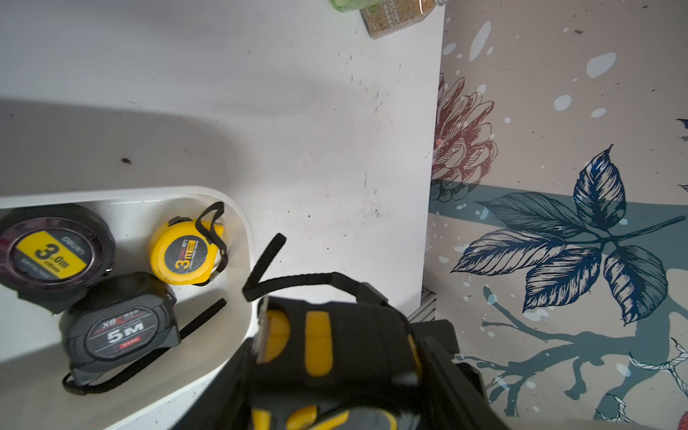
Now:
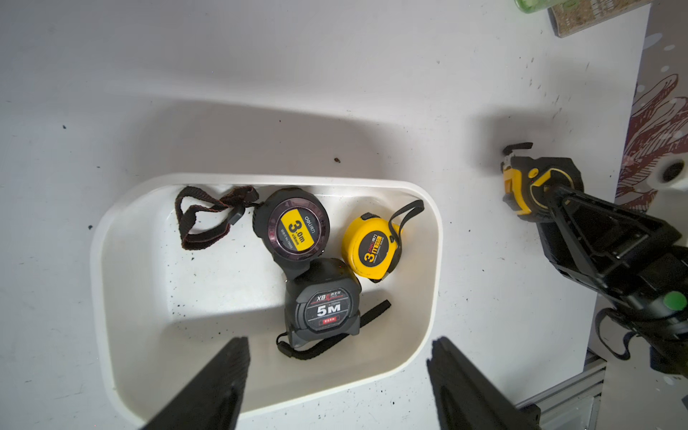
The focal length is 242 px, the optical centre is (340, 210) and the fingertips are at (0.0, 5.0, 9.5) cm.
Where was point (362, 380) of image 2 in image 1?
[185, 387]
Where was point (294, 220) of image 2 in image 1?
[43, 244]
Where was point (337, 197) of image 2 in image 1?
[133, 203]
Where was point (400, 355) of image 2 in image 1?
[227, 350]
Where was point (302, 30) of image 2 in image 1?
out of view
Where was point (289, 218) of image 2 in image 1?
[32, 243]
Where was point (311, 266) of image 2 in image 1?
[92, 291]
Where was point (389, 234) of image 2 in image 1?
[203, 236]
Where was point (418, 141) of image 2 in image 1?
[238, 135]
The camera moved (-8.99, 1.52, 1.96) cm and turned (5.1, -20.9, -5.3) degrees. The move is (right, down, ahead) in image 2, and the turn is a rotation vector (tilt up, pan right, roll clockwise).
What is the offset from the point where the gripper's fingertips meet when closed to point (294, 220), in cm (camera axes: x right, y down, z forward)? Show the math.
Match in image 1: (43, 244)
Lens distortion: small
Corrected for the turn = (43, 244) rotated by (-5.1, 20.9, 5.3) degrees = (197, 237)
Parallax in x = 197 - 294 = -97 px
Pixels from centre = 197 - 340 = -143 px
Depth = (focal length * move right - pixels from centre * move ahead) / parallax = (242 * (-8.99) - (-143) * 1.96) / (-97) = (-2175.58 - (-280.28)) / (-97) = -1895.3 / (-97) = 19.5 cm
Right of the camera = (x - centre x) * depth / focal length = (294 - 340) * 19.5 / 242 = -3.7 cm
Down from the camera = (y - centre y) * depth / focal length = (220 - 210) * 19.5 / 242 = 0.8 cm
From the fingertips = (right, down, depth) - fingertips = (-3.7, 0.8, 19.5) - (0.0, 5.0, 9.5) = (-3.7, -4.2, 10.0) cm
Would the fingertips close on that exact spot? no
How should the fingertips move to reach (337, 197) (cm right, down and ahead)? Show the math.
Match in image 1: (133, 203)
Lens distortion: small
Corrected for the turn = (133, 203) rotated by (-5.1, 20.9, 5.3) degrees = (254, 212)
Parallax in x = 254 - 337 = -83 px
Pixels from centre = 254 - 340 = -86 px
Depth = (focal length * move right - pixels from centre * move ahead) / parallax = (242 * (-8.99) - (-86) * 1.96) / (-83) = (-2175.58 - (-168.56)) / (-83) = -2007.02 / (-83) = 24.2 cm
Right of the camera = (x - centre x) * depth / focal length = (337 - 340) * 24.2 / 242 = -0.3 cm
Down from the camera = (y - centre y) * depth / focal length = (197 - 210) * 24.2 / 242 = -1.3 cm
From the fingertips = (right, down, depth) - fingertips = (-0.3, -1.3, 24.2) - (0.0, 5.0, 9.5) = (-0.3, -6.3, 14.7) cm
Would the fingertips close on that exact spot? no
